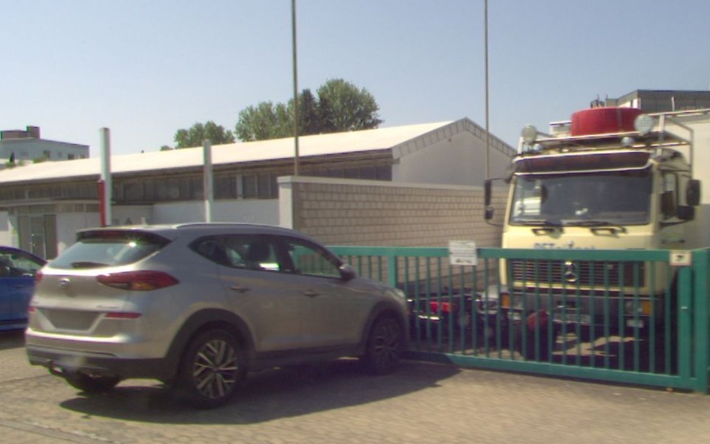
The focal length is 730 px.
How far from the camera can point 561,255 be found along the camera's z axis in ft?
27.3

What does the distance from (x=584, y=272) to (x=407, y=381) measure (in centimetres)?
252

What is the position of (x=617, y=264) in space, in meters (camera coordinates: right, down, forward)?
(3.04, 0.47, 8.15)

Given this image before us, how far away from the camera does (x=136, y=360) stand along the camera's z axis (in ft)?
20.2

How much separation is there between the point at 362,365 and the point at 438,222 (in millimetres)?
6230

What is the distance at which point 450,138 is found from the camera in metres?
23.8

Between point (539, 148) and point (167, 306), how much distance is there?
5.59 metres

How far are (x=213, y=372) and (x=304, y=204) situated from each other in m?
4.93

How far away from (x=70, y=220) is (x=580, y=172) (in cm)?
2058

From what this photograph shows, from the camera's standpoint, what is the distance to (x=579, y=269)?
820 cm

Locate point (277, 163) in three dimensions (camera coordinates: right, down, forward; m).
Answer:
(-2.49, -1.84, 24.66)

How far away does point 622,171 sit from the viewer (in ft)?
28.4

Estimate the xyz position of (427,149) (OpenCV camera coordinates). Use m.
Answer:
(2.31, -2.17, 22.73)

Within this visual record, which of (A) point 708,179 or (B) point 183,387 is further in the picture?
(A) point 708,179

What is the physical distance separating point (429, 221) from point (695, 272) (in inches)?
276

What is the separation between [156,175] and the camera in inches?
1122

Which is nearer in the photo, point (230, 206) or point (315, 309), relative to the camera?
point (315, 309)

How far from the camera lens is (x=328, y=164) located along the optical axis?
23.3m

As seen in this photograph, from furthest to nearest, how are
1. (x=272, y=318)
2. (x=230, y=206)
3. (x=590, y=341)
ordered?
(x=230, y=206) → (x=590, y=341) → (x=272, y=318)

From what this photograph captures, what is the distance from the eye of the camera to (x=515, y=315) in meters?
9.08

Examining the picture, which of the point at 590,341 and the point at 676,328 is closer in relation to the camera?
the point at 676,328

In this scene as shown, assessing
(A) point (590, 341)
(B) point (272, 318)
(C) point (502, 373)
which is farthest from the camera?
(A) point (590, 341)

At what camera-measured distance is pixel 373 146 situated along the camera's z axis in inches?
885
